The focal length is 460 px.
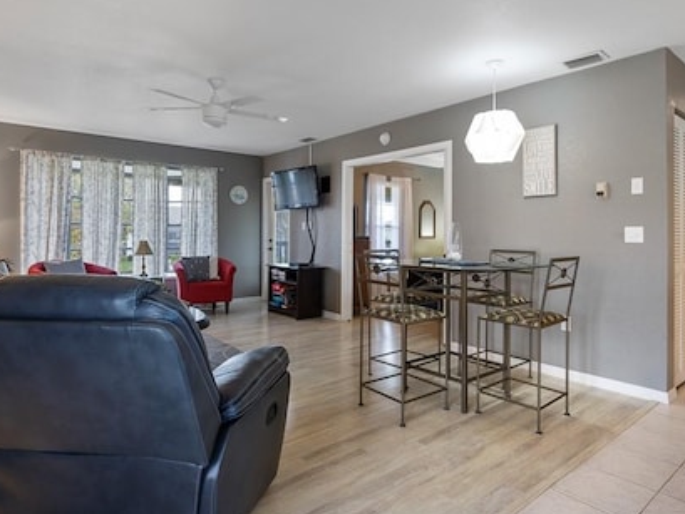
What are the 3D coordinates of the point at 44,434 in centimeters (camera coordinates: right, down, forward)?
(-93, 55, 149)

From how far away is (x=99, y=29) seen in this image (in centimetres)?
301

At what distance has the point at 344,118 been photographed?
5336 mm

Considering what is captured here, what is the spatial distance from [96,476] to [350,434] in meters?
1.54

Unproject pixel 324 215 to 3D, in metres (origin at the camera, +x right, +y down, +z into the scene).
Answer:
(-0.26, -0.62, 6.67)

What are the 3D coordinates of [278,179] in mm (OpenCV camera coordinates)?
(-987, -1212, 7143)

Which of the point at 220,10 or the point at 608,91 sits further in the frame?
the point at 608,91

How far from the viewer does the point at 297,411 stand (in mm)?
3145

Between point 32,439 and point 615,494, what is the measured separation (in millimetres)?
2399

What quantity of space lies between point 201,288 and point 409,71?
171 inches

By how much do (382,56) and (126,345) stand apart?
2880 millimetres

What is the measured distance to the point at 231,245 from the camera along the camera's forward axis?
25.5 ft

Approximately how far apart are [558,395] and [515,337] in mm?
815

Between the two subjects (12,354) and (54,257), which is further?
(54,257)

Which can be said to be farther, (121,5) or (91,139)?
(91,139)

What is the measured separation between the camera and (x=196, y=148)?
23.8 ft

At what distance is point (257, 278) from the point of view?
817cm

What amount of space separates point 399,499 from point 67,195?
601 cm

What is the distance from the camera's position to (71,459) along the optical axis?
1541mm

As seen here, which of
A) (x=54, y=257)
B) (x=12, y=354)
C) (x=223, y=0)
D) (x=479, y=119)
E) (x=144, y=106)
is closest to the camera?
(x=12, y=354)

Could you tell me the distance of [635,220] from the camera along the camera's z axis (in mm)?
3321

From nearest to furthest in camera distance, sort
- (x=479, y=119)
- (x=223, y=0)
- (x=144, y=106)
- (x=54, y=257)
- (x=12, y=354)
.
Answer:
(x=12, y=354), (x=223, y=0), (x=479, y=119), (x=144, y=106), (x=54, y=257)

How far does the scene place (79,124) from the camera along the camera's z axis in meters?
5.82
